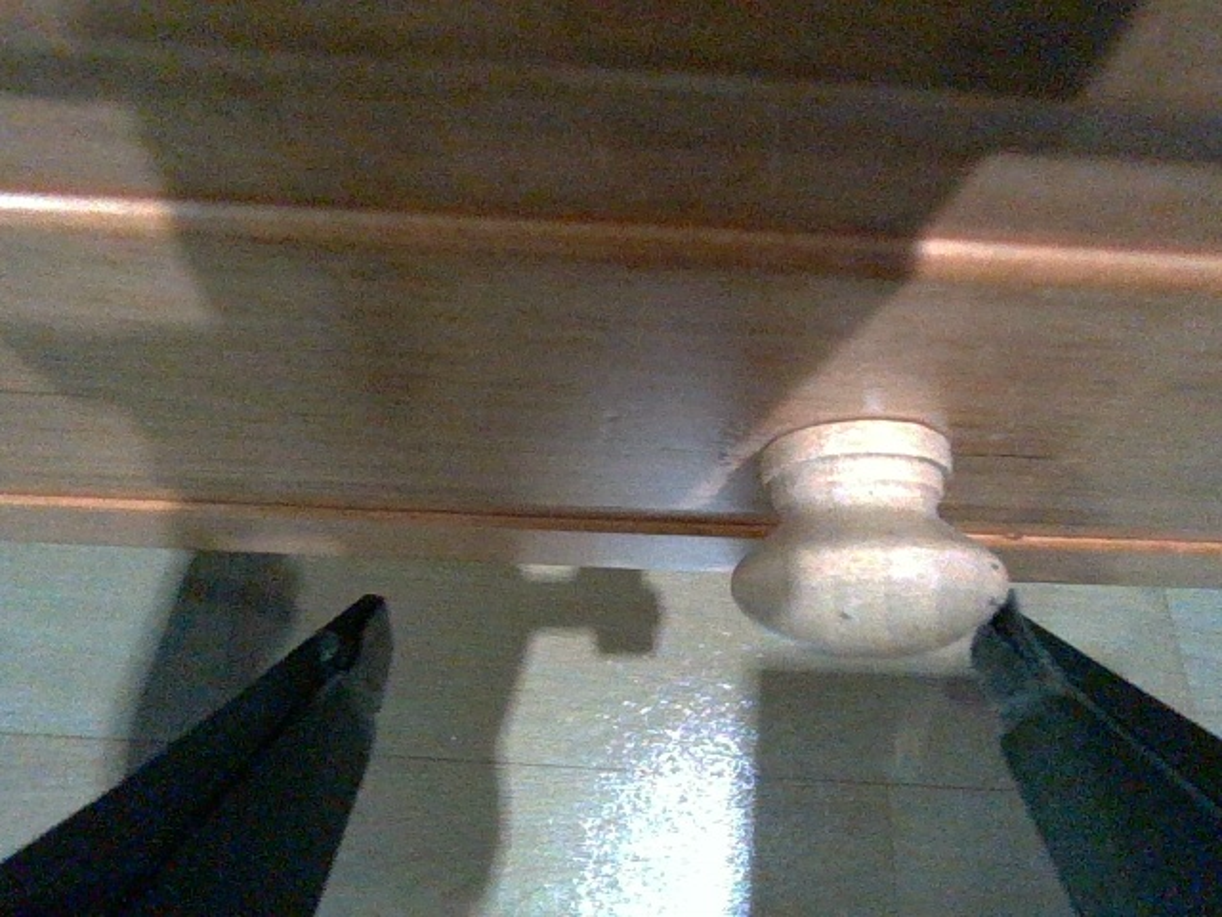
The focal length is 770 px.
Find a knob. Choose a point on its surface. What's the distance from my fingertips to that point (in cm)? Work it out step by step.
Where the fingertips would meet: pixel (677, 630), depth ~ 10.2 cm
Knob: pixel (869, 541), depth ~ 8.1 cm
Ahead = object depth - fingertip depth = 8.1 - 10.2 = -2.1 cm
Right of the fingertips ~ 1.9 cm
Down from the fingertips ~ -1.4 cm
Straight-line distance = sqrt(ahead**2 + right**2 + down**2) = sqrt((-2.1)**2 + 1.9**2 + (-1.4)**2) = 3.2 cm
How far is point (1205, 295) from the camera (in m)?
0.064
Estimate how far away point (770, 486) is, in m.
0.095
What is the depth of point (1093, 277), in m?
0.063
